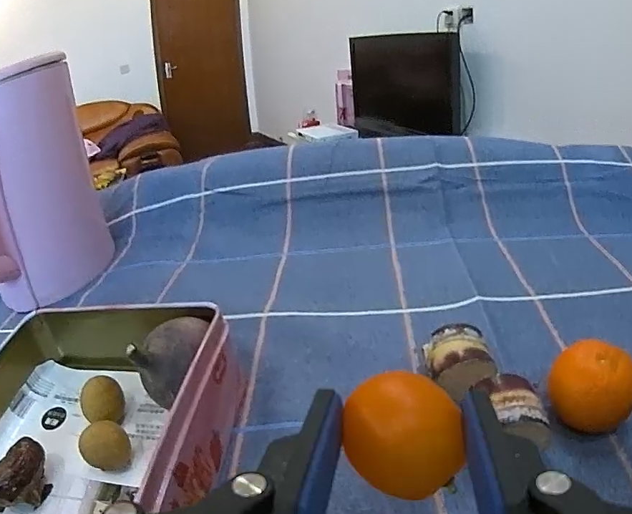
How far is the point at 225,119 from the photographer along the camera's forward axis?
4242 mm

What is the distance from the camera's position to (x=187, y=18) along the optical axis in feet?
12.058

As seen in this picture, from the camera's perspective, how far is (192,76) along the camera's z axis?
12.887ft

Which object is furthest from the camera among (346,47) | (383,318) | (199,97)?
(199,97)

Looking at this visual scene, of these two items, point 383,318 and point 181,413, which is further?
point 383,318

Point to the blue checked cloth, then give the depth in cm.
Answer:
(557,231), 34.5 cm

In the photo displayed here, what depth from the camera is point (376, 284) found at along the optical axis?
0.305 metres

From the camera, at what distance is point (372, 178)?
15.74 inches

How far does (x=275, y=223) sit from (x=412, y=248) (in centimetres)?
12.9

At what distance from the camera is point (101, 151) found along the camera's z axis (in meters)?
3.040

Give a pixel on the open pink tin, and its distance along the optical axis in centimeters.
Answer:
(185, 446), 15.6 centimeters

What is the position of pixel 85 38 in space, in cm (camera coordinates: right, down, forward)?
(-222.7, -201.4, 329.5)

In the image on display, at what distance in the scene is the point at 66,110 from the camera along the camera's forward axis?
34.0cm

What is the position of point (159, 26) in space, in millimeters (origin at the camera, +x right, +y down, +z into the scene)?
(-1580, -2171, 3582)

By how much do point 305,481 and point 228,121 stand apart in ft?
14.821

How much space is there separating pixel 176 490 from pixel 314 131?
7.342ft

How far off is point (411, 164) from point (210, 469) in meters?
0.320

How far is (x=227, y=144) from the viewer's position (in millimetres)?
4348

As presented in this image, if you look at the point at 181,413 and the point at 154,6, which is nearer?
the point at 181,413
